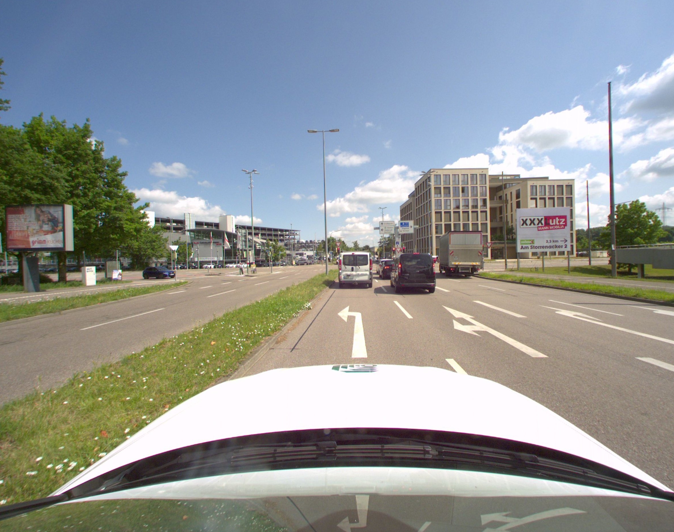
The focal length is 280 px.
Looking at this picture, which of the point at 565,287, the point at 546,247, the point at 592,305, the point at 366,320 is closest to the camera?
the point at 366,320

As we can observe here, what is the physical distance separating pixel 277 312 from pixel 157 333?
2.56 meters

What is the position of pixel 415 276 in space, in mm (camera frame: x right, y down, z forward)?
(3548, 442, 12176)

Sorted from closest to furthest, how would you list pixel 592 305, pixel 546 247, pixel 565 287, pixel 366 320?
pixel 366 320 → pixel 592 305 → pixel 565 287 → pixel 546 247

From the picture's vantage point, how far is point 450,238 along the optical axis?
21.8 metres

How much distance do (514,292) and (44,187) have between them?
31.2m

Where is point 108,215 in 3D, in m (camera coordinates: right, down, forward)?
(-21.40, -4.76, 27.21)

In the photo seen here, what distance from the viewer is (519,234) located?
25852mm

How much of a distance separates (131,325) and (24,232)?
17.5m

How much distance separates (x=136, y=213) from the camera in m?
32.9

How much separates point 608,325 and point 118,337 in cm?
1086

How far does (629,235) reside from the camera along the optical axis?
96.8 feet

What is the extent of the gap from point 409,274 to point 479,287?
16.7ft

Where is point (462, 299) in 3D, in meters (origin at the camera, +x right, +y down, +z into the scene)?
(4.87, 1.26, 10.44)

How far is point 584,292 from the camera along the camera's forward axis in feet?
37.9

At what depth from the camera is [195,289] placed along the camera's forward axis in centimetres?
1838

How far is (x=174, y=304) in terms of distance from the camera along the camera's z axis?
11.6 m

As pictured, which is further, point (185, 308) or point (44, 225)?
point (44, 225)

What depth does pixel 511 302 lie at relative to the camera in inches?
369

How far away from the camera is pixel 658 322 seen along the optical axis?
6116 mm

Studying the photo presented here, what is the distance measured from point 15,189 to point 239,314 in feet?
74.6

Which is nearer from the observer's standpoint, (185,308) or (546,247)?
(185,308)

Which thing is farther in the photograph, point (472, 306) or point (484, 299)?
point (484, 299)
